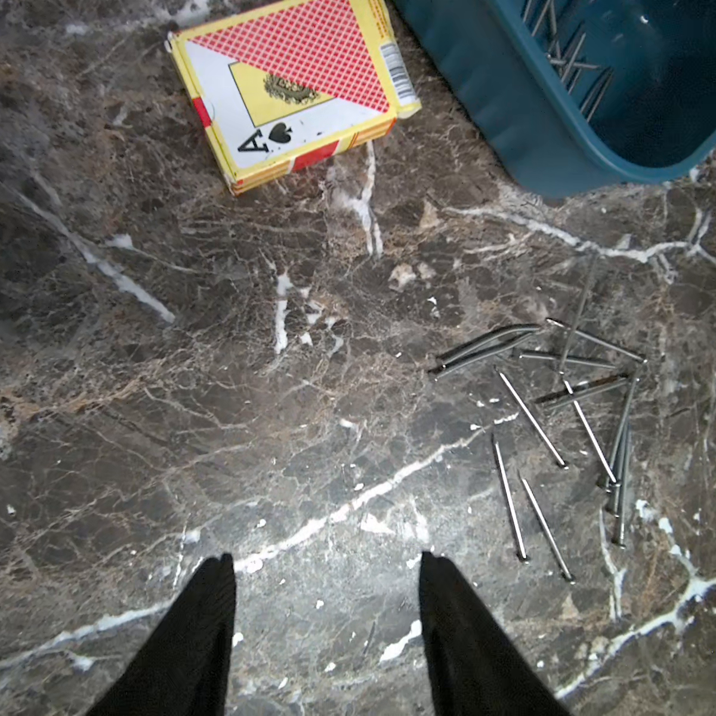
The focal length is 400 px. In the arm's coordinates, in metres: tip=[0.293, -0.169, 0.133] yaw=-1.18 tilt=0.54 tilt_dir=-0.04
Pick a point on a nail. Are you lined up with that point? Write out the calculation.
Nail: at (527, 413)
Where the gripper would land: (273, 456)
Gap right in the image ≈ 0.154 m
Gap up in the image ≈ 0.015 m
Image right, in the arm's axes = (cos(yaw), sin(yaw)) = (cos(-1.18), sin(-1.18)) = (0.381, -0.925)
Image up, in the arm's axes = (-sin(yaw), cos(yaw)) = (0.925, 0.381)
Move = gap right · image right + gap up · image up = 0.154 · (0.381, -0.925) + 0.015 · (0.925, 0.381) = (0.073, -0.137) m
Target = tip + move = (0.293, -0.169) + (0.073, -0.137) = (0.366, -0.306) m
Distance to move = √(0.073² + (-0.137)²) = 0.155 m
Lined up (within 0.02 m)? 0.155 ≥ 0.02, so no
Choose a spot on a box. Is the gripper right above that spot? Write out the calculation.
Box: at (293, 73)
Where the gripper would land: (273, 456)
Gap right in the image ≈ 0.007 m
Gap up in the image ≈ 0.174 m
Image right, in the arm's axes = (cos(yaw), sin(yaw)) = (cos(-1.18), sin(-1.18)) = (0.381, -0.925)
Image up, in the arm's axes = (-sin(yaw), cos(yaw)) = (0.925, 0.381)
Move = gap right · image right + gap up · image up = 0.007 · (0.381, -0.925) + 0.174 · (0.925, 0.381) = (0.164, 0.060) m
Target = tip + move = (0.293, -0.169) + (0.164, 0.060) = (0.457, -0.109) m
Distance to move = √(0.164² + 0.060²) = 0.175 m
Lined up (within 0.02 m)? 0.175 ≥ 0.02, so no
